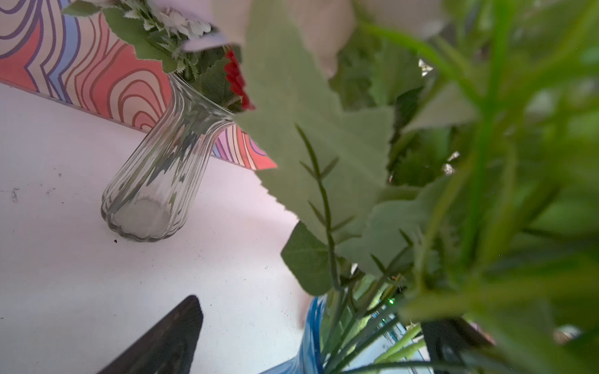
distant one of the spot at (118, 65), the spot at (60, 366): the spot at (118, 65)
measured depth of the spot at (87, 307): 238mm
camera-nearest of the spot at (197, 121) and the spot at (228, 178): the spot at (197, 121)
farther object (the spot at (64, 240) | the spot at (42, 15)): the spot at (42, 15)
